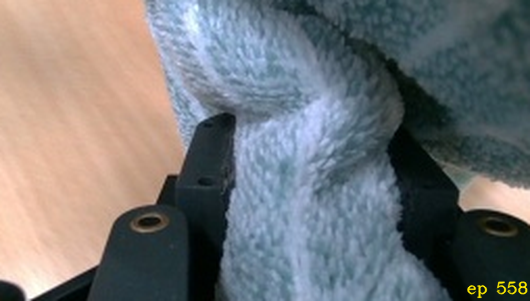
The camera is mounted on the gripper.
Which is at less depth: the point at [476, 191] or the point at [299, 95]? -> The point at [299, 95].
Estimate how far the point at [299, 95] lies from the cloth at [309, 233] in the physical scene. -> 2.1 centimeters.
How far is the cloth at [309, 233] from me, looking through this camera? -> 6.8 centimeters.
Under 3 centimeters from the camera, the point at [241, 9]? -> No.
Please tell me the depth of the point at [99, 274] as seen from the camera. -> 6.2 centimeters.
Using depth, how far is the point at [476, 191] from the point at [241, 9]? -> 12.1 centimeters.
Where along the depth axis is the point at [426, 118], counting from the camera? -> 8.3 centimeters.
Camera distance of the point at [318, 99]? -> 7.1 centimeters.
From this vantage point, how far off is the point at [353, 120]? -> 7.0 centimeters.
